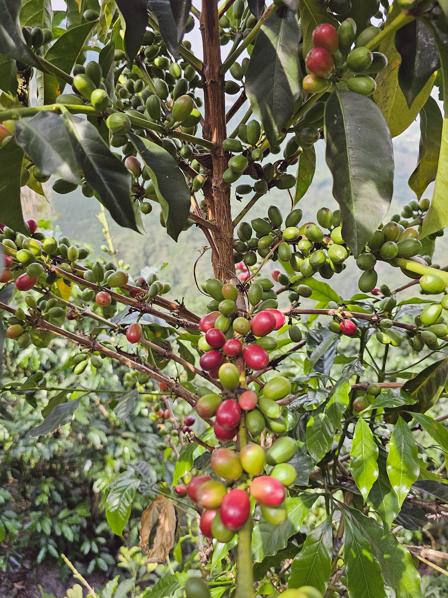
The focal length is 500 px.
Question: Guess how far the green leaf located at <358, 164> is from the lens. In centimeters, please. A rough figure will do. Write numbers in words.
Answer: Twenty-four centimetres

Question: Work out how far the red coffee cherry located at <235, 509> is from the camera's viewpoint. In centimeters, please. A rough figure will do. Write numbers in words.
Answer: Nineteen centimetres

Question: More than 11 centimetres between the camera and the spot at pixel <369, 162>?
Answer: Yep

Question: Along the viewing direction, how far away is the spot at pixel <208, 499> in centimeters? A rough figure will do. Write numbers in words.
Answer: Twenty centimetres

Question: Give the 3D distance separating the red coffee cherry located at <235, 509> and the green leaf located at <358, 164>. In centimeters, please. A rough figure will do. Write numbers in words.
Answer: Seventeen centimetres

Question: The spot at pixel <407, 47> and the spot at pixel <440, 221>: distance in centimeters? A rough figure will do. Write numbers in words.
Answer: Ten centimetres

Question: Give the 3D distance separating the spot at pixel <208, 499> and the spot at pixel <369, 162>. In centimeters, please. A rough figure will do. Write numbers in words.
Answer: Seventeen centimetres

